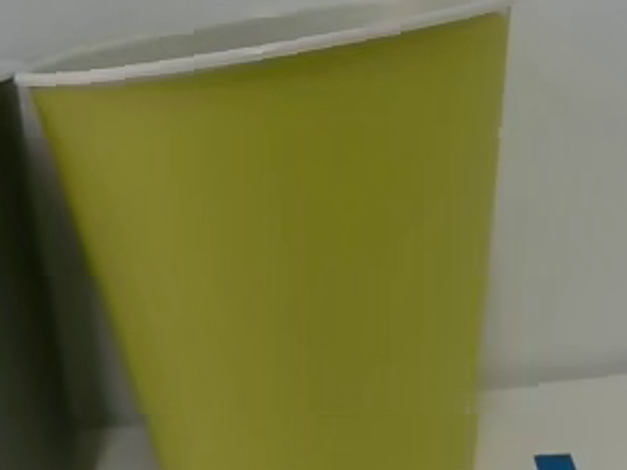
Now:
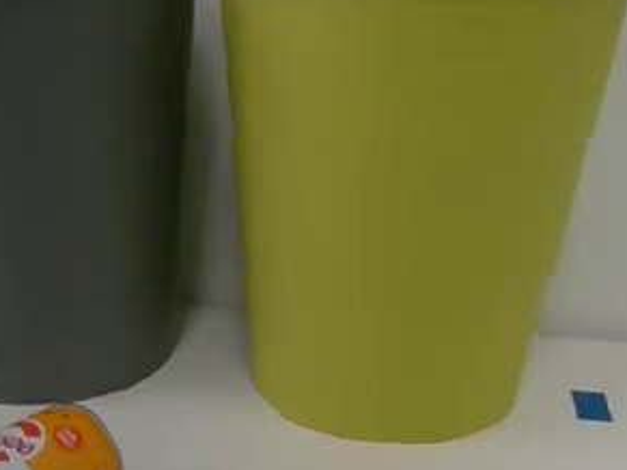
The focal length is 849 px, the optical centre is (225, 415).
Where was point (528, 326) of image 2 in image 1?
[469, 413]
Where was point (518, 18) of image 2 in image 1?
[378, 97]
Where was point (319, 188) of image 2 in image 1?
[193, 320]
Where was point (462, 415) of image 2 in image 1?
out of view
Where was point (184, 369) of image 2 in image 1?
out of view
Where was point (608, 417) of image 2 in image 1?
out of view
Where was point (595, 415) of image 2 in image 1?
out of view
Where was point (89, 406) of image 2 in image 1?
out of view
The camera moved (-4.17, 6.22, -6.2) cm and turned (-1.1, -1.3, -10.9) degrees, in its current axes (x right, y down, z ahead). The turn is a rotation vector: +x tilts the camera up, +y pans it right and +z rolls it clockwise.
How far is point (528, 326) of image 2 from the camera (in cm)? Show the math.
In image 1: (469, 413)
Lens distortion: small
Without the rotation = (469, 413) rotated by (1.1, 1.3, 10.9) degrees = (487, 445)
Shift in y = 445 - 326 = 119 px
Pixels from centre = 445 - 415 = 30 px
Depth = (focal length * move down - pixels from centre * move ahead) / shift = (849 * 6.22 - 30 * (-6.2)) / 119 = (5280.78 - (-186)) / 119 = 5466.78 / 119 = 45.9 cm
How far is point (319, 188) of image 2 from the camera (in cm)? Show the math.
In image 1: (193, 320)
Lens distortion: small
Without the rotation = (193, 320) rotated by (1.1, 1.3, 10.9) degrees = (232, 301)
Shift in y = 301 - 188 = 113 px
Pixels from centre = 301 - 415 = -114 px
Depth = (focal length * move down - pixels from centre * move ahead) / shift = (849 * 6.22 - (-114) * (-6.2)) / 113 = (5280.78 - 706.8) / 113 = 4573.98 / 113 = 40.5 cm
